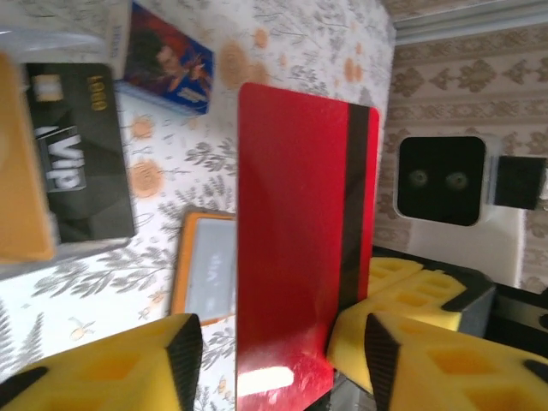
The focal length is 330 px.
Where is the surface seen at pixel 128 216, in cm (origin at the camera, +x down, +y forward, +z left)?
(0.5, 17.1, 7.6)

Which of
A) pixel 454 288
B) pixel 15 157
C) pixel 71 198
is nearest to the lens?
pixel 454 288

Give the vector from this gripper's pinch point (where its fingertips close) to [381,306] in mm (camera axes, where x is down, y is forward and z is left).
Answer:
(-3, 8, -30)

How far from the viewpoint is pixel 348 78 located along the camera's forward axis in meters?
0.540

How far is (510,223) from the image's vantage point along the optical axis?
5.89 inches

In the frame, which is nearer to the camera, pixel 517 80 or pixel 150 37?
pixel 150 37

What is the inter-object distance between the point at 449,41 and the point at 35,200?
83.0cm

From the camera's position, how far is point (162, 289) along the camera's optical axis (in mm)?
277

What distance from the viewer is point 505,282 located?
15.2 cm

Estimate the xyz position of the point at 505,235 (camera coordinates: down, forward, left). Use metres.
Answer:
(0.014, 0.151, -0.105)

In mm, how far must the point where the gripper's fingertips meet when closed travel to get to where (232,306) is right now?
260

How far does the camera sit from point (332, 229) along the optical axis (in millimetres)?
90

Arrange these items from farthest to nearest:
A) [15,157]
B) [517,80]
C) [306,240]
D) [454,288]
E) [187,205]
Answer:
[517,80]
[187,205]
[15,157]
[454,288]
[306,240]

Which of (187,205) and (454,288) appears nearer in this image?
(454,288)

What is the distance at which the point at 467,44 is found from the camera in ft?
2.296

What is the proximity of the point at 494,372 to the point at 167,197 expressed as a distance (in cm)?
25.1

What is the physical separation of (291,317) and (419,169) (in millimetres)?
111

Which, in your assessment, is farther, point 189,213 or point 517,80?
point 517,80

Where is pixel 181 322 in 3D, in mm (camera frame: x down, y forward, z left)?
(29, 83, 24)

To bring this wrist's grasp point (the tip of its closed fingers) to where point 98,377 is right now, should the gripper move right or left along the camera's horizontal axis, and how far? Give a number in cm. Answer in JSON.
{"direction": "left", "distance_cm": 3.8}

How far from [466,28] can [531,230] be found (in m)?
0.428

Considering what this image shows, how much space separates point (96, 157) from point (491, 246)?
193 mm

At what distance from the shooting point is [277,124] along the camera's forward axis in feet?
0.236

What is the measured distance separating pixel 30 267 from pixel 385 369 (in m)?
0.156

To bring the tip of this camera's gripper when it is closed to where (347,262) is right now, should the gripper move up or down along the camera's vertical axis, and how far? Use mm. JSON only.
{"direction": "up", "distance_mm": 18}

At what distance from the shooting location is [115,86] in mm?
156

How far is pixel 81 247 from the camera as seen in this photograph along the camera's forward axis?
0.166 m
